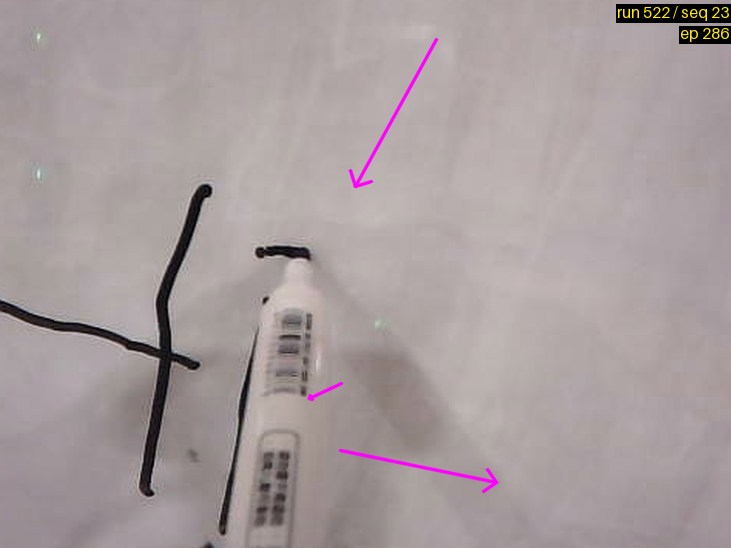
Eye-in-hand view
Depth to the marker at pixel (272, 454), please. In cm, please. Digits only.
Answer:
10.5
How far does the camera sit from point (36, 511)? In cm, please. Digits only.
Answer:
19.0
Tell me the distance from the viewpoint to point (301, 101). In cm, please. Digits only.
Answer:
15.7
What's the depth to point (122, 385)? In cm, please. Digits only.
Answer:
17.8
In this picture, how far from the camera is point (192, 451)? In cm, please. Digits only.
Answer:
18.3
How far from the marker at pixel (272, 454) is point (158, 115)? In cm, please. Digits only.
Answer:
9.0
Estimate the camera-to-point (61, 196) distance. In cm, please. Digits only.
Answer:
16.5
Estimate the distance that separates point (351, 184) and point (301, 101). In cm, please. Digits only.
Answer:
2.1
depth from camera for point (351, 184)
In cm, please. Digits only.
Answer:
16.2
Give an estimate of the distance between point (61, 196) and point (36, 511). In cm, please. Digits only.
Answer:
9.0
